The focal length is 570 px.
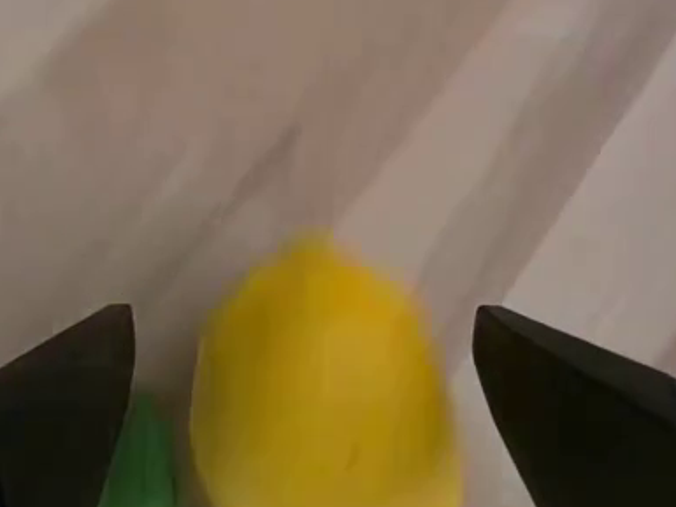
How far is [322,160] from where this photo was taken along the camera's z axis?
15.6 centimetres

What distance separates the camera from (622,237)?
168mm

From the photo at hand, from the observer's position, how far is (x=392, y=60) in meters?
0.168

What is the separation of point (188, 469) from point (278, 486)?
0.044 metres

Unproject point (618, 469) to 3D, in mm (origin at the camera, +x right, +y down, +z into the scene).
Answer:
(33, 26, 75)

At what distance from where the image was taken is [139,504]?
0.108 metres

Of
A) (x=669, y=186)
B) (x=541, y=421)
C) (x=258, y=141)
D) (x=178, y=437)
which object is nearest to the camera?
(x=541, y=421)

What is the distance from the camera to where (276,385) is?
0.317ft

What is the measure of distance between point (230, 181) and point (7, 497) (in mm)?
103

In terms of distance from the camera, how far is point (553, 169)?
6.65 inches

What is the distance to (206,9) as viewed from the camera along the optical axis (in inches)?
6.29

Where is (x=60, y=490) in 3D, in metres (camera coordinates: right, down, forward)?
(-0.036, 0.031, 0.070)

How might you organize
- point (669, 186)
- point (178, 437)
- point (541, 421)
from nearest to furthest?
point (541, 421)
point (178, 437)
point (669, 186)

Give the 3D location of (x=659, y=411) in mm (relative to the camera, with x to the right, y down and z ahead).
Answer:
(38, 19, 75)

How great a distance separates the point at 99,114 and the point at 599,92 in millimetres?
145

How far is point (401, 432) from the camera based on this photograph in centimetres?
9.8

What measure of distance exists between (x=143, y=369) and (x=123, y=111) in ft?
0.229

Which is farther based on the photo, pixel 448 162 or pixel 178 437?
pixel 448 162

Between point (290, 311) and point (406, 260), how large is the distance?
6.0 centimetres

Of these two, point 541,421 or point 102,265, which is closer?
point 541,421

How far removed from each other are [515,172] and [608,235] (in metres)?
0.030

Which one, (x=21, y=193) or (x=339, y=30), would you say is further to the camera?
(x=339, y=30)

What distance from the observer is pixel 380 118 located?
0.532 ft
